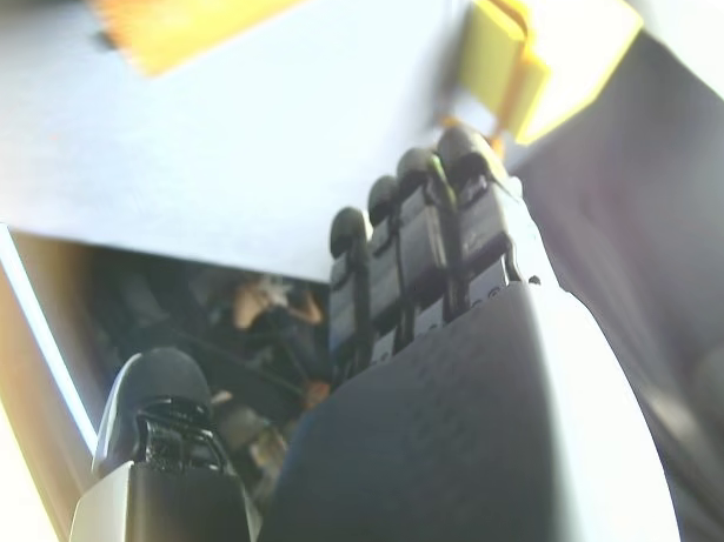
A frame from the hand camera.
Can you tell how far the surface at (21, 213) is from the camera? (in inches) Answer: 10.1
Ranking the surface at (320, 226) and the surface at (578, 13) by distance from the camera, which comes out farther? Answer: surface at (320, 226)
Say which is more distant from the camera: the surface at (369, 31) or the surface at (46, 116). Answer: surface at (369, 31)
